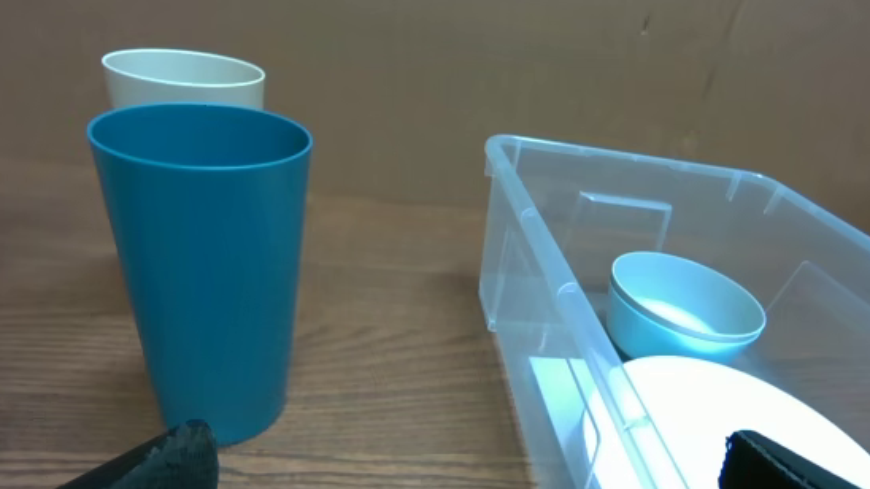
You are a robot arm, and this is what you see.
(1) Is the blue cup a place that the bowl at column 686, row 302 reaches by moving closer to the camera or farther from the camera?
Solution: closer
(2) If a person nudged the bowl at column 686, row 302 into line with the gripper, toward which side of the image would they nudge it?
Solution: left
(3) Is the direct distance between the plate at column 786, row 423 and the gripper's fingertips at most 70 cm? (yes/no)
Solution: yes
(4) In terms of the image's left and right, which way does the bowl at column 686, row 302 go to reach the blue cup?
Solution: left
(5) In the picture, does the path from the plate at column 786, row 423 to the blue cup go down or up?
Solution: up
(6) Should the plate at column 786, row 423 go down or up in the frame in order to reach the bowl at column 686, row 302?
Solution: up
